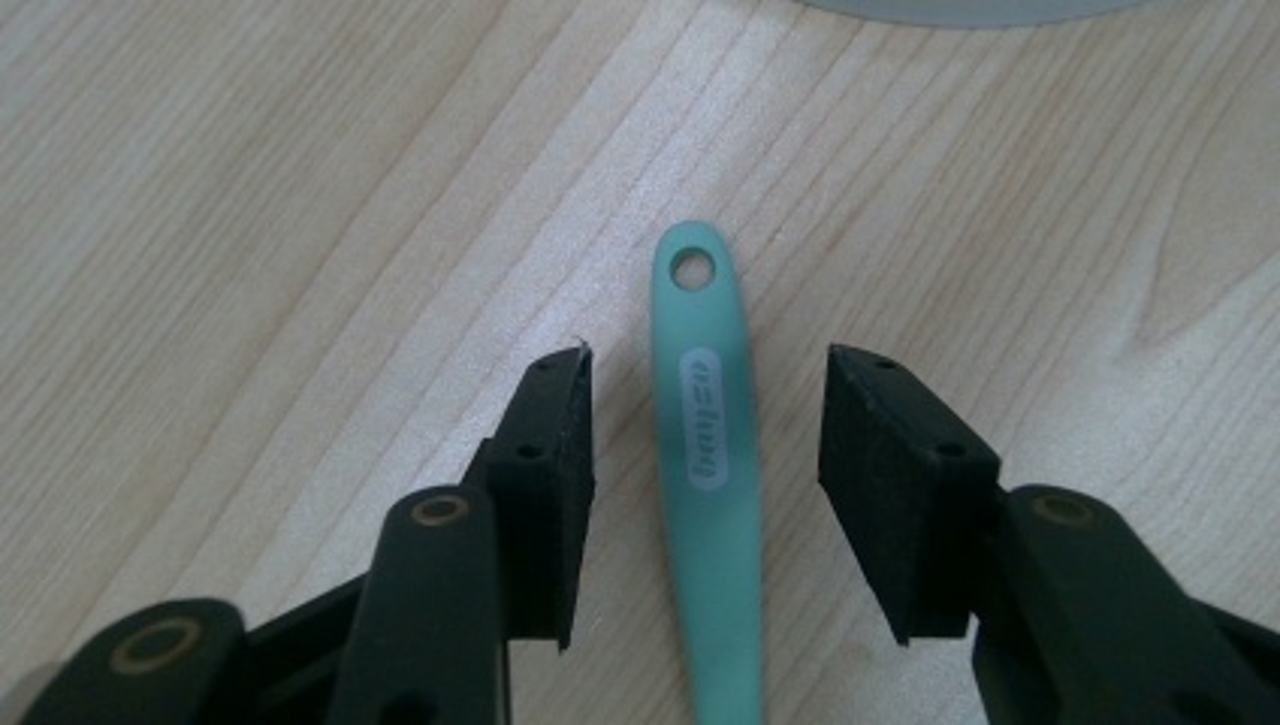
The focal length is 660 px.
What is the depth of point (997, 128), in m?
0.11
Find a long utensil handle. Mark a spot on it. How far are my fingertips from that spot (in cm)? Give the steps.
Where the fingertips would meet: pixel (699, 400), depth ≈ 11.2 cm
Long utensil handle: pixel (710, 499), depth ≈ 11.0 cm
Ahead = object depth - fingertip depth = 11.0 - 11.2 = -0.2 cm
Right of the fingertips ≈ 0.2 cm
Down from the fingertips ≈ 1.7 cm
Total distance = √(ahead² + right² + down²) = √((-0.2)² + 0.2² + 1.7²) = 1.7 cm
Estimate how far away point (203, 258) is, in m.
0.12
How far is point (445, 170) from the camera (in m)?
0.12
